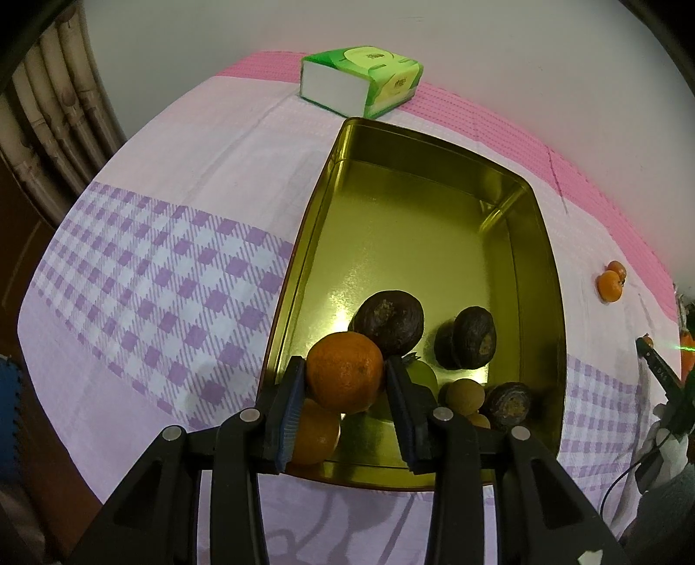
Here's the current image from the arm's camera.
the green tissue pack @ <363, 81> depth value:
21 centimetres
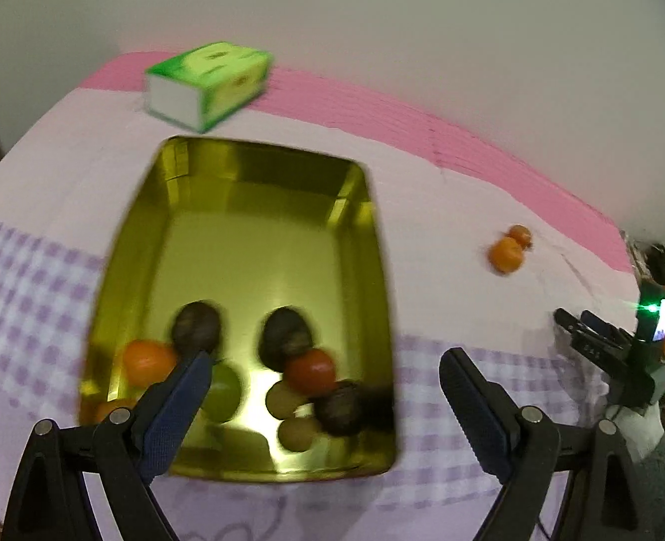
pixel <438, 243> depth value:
30 centimetres
